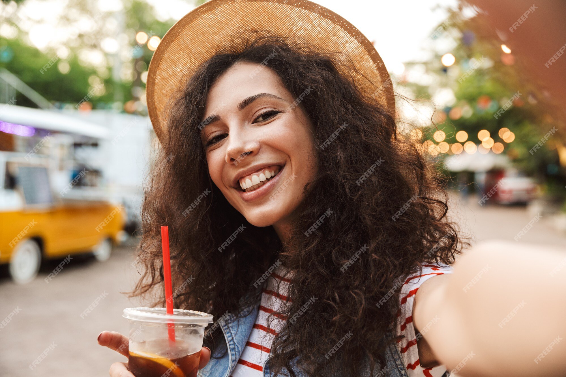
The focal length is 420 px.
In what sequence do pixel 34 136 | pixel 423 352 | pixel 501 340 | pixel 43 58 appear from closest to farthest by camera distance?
1. pixel 501 340
2. pixel 423 352
3. pixel 34 136
4. pixel 43 58

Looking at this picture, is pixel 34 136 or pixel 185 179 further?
pixel 34 136

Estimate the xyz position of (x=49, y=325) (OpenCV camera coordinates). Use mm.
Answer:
(-3005, 1762, 5430)

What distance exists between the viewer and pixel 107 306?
641cm

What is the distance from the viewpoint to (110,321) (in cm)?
579

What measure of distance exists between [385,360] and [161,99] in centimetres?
160

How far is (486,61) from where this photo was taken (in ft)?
25.0

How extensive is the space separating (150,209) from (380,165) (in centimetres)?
117

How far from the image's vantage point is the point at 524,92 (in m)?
0.51

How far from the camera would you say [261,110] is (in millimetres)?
1621

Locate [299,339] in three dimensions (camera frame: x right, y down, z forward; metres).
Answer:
(0.05, 0.49, 1.37)

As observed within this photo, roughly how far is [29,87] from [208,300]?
2329cm

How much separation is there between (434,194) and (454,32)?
20.1ft

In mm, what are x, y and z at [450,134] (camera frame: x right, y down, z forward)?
(817, -266, 2064)

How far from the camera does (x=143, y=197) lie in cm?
224

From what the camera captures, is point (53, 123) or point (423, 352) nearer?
point (423, 352)

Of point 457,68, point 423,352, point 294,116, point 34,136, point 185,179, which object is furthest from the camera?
point 457,68

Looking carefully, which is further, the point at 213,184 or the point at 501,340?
the point at 213,184

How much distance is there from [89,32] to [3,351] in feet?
50.2

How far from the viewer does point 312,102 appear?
1.73 m

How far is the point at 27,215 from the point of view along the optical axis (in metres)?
6.79

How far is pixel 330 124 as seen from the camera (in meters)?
1.68

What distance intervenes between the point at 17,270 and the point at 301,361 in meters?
7.18
